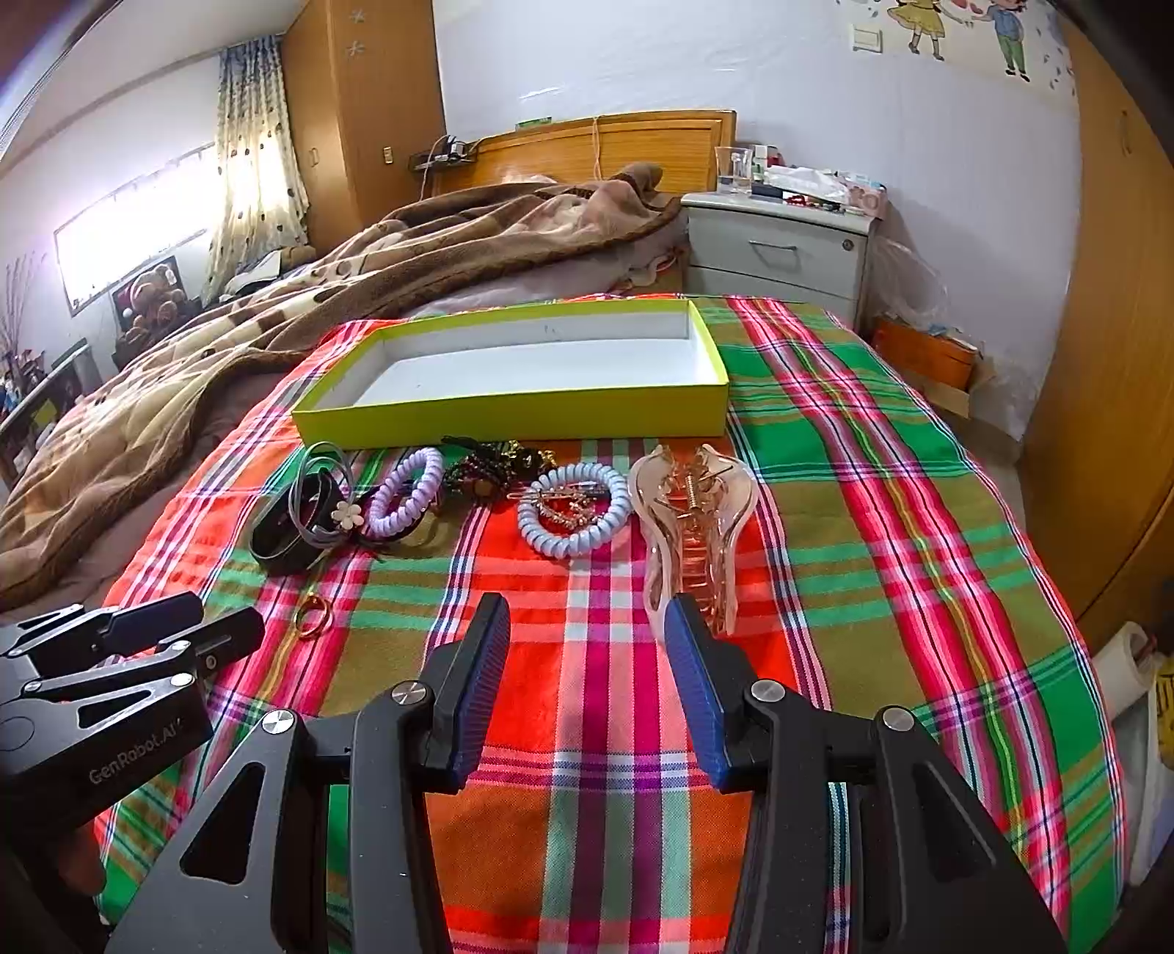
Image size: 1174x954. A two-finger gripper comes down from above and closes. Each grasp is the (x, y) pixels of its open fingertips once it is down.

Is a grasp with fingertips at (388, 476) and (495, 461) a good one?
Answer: No

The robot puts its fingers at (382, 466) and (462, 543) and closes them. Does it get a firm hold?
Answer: Yes

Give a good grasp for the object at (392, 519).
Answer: [[351, 532], [471, 477]]

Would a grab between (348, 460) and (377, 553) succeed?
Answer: No

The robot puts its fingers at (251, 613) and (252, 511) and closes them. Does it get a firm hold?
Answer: No

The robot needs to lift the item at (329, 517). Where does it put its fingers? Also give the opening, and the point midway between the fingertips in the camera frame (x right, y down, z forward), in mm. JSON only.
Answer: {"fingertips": [[284, 484], [334, 558]], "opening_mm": 88, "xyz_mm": [-148, 13, 207]}

